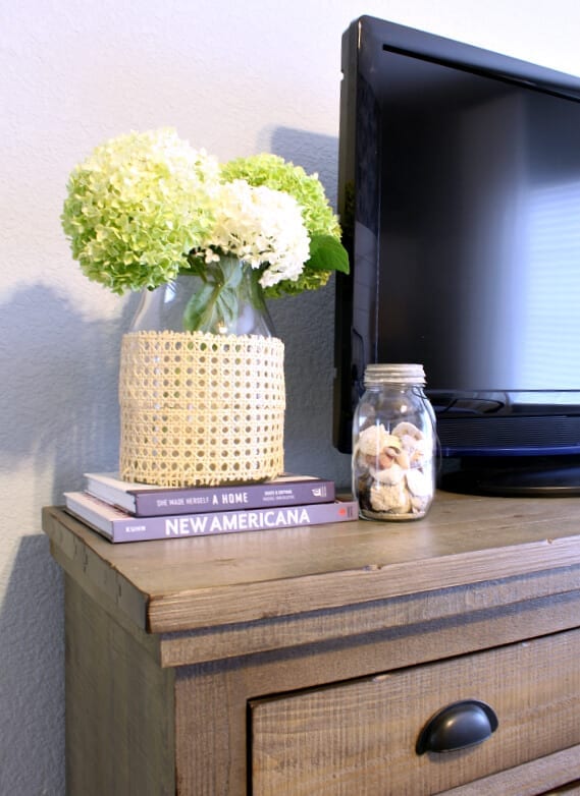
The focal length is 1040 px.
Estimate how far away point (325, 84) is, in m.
1.499
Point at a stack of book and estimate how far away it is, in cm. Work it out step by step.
Pixel: (205, 507)
Edge pixels: (66, 509), (356, 505)
Apparent size = √((356 − 66)² + (509 − 505)²) = 290 px
True size ≈ 30.0 cm
Depth = focal length × true size ÷ apparent size = 1040 × 30.0 ÷ 290 = 107.6 cm
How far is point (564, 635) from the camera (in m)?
1.078
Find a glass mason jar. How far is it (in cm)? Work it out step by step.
Pixel: (393, 444)
Edge pixels: (393, 364), (393, 519)
Apparent size = 519 − 364 = 155 px
True size ≈ 17.2 cm
Depth = focal length × true size ÷ apparent size = 1040 × 17.2 ÷ 155 = 115.4 cm
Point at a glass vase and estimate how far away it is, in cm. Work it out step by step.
Pixel: (203, 384)
Edge pixels: (193, 486), (213, 264)
Apparent size = √((213 − 193)² + (486 − 264)²) = 223 px
True size ≈ 24.2 cm
Depth = focal length × true size ÷ apparent size = 1040 × 24.2 ÷ 223 = 112.9 cm
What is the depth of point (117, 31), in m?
1.339
